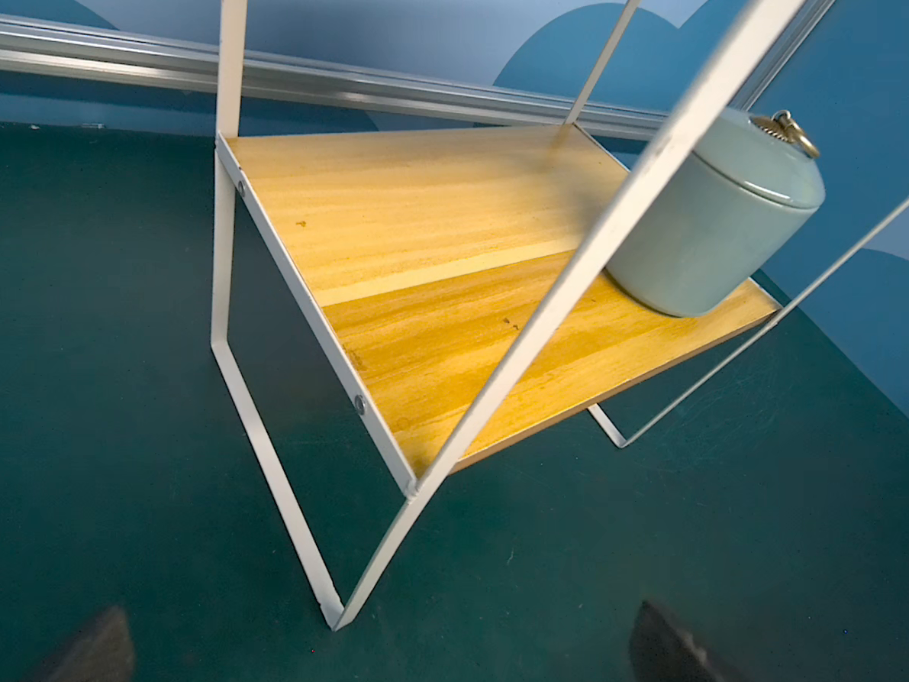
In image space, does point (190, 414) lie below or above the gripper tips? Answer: Above.
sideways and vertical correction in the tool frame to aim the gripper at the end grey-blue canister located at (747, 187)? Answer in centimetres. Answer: Right 15.6 centimetres and up 3.5 centimetres.
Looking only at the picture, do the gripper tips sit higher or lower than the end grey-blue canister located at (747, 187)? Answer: Lower.
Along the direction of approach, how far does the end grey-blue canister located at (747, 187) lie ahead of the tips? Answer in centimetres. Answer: Approximately 15.5 centimetres.
